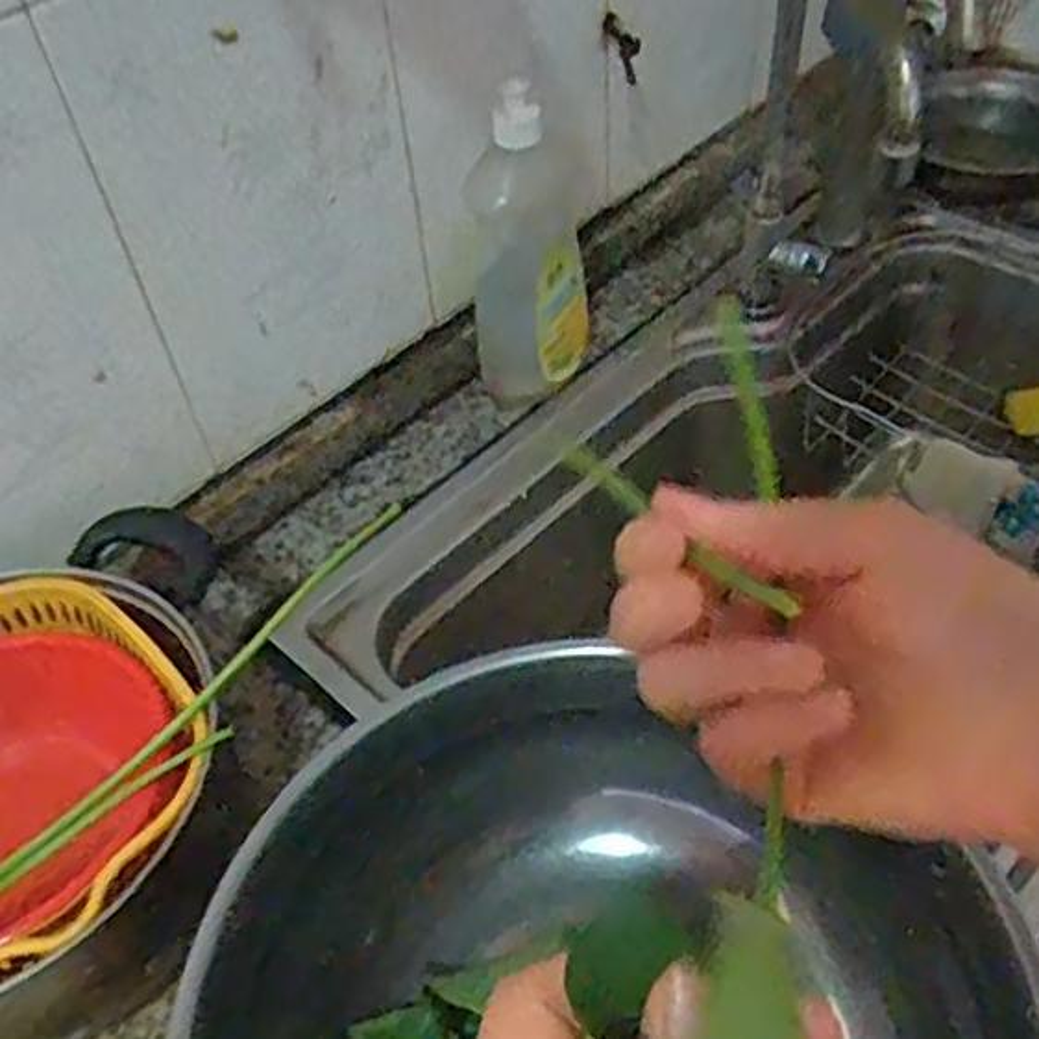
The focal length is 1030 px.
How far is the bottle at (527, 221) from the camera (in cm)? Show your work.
Edges: (512, 77), (539, 399)
Real size ≈ 22.9 cm
Apparent size = √((539 - 512)² + (399 - 77)²) = 323 px
Depth = focal length × real size / apparent size = 1030 × 22.9 / 323 = 73.0 cm
